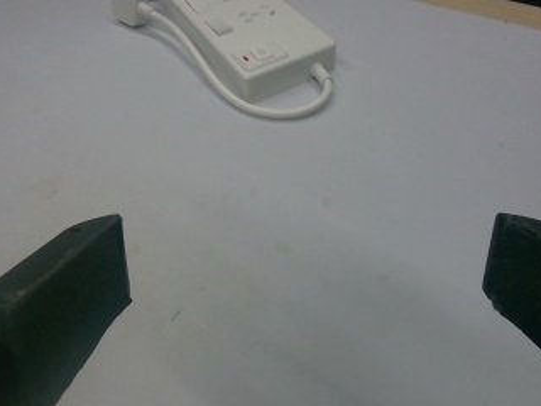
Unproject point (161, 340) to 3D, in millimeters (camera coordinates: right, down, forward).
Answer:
(-56, 71, 187)

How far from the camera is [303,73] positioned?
0.30m

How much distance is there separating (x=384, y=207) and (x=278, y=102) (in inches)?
4.77

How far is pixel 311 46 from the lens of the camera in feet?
0.96

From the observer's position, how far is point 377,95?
0.29 metres

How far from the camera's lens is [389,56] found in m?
0.32

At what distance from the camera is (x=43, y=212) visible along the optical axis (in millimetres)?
240

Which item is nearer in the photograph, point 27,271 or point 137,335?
point 27,271

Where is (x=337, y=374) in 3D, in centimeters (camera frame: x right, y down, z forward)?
(3.2, 8.3, 17.6)

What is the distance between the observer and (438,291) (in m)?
0.20

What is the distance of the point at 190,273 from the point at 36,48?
0.31 m

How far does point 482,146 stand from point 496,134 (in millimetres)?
18

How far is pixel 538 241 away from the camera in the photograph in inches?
2.97

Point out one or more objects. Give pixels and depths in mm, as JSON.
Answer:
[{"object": "strip", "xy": [245, 39], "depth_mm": 303}]

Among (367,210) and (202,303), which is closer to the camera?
(202,303)

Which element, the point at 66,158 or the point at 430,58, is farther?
the point at 430,58

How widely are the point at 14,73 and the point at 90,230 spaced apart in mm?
348

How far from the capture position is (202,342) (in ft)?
0.61
